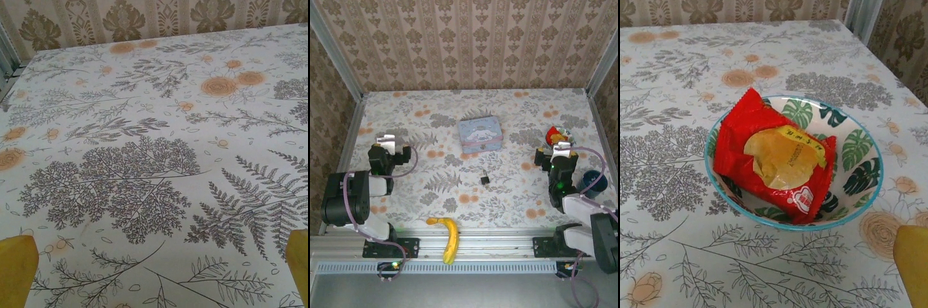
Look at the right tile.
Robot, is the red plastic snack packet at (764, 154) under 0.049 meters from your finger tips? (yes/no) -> no
